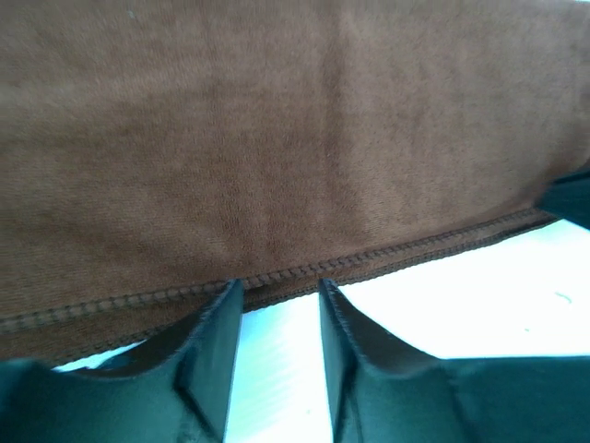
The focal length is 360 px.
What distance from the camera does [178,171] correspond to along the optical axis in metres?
0.150

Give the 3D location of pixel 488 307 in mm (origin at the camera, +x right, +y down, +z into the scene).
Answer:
(125, 56, 238)

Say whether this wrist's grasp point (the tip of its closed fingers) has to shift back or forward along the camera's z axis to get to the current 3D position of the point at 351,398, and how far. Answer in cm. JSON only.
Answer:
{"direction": "back", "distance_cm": 7.9}

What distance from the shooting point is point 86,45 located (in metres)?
0.133

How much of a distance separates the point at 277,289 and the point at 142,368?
10.9cm

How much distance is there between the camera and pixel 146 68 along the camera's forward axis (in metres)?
0.142

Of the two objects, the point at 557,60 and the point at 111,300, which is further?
the point at 557,60

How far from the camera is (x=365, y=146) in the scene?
0.610ft

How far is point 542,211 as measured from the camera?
0.244m

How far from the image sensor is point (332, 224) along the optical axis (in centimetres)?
18.3

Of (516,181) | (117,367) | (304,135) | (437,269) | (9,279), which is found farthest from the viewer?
(516,181)

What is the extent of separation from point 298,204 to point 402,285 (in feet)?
0.266

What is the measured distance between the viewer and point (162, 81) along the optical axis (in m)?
0.144

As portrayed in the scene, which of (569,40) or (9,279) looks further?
(569,40)

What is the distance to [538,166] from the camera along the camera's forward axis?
244 millimetres

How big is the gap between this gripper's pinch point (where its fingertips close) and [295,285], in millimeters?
30

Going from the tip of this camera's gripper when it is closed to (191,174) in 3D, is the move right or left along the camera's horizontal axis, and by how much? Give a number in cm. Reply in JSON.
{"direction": "left", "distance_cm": 3.8}

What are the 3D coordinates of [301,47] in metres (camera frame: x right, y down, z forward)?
(0.000, -0.082, 0.166)

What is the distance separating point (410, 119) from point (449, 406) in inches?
7.24

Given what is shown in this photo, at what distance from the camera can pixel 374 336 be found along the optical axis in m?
0.087

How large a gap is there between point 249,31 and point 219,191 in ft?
0.233

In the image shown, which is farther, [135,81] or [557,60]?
[557,60]

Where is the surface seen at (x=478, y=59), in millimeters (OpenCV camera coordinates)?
(106, -98, 212)

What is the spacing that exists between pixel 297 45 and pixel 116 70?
0.079 metres

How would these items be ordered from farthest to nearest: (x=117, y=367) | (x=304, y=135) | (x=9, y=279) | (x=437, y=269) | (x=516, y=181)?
(x=516, y=181), (x=437, y=269), (x=304, y=135), (x=9, y=279), (x=117, y=367)

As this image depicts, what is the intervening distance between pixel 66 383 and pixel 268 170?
0.443 feet

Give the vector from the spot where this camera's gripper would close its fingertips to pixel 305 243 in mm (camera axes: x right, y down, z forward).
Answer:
(10, -15, 30)
